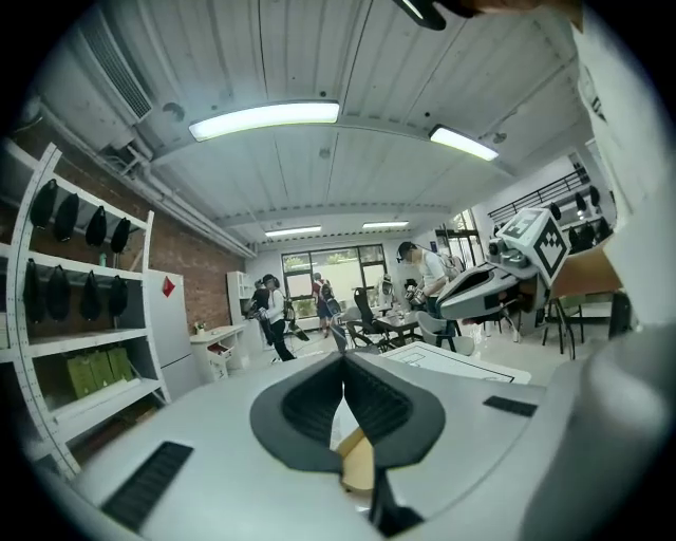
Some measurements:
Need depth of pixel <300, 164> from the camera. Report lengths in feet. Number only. 6.3
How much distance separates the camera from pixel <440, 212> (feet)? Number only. 12.2
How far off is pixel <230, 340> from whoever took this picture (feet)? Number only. 7.6
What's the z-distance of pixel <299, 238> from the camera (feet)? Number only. 15.8
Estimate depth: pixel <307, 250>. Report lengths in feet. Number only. 16.1
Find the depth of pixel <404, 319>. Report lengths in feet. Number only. 6.0
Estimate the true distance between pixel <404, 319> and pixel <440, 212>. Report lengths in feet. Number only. 11.3
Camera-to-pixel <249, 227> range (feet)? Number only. 11.4
